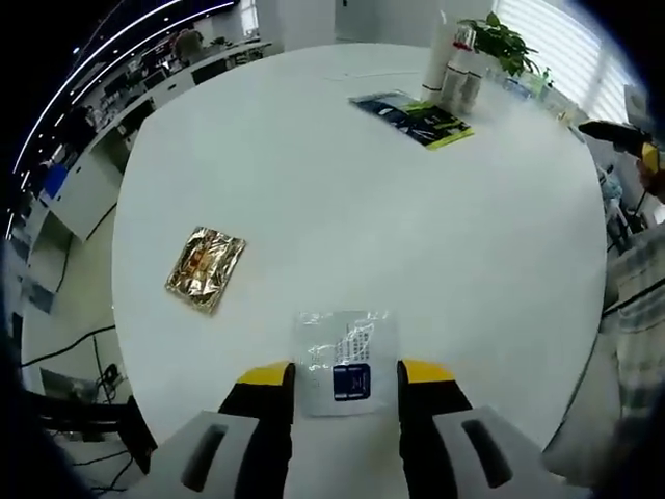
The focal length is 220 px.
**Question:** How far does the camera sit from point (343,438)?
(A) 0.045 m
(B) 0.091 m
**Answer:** B

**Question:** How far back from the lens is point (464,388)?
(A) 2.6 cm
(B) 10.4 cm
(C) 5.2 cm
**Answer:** B

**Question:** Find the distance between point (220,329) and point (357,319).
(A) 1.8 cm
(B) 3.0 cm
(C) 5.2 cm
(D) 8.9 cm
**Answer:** D

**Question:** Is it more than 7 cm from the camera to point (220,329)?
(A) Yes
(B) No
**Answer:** A

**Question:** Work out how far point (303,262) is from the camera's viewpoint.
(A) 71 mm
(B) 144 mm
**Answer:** B

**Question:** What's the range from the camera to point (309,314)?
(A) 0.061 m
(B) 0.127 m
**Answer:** B

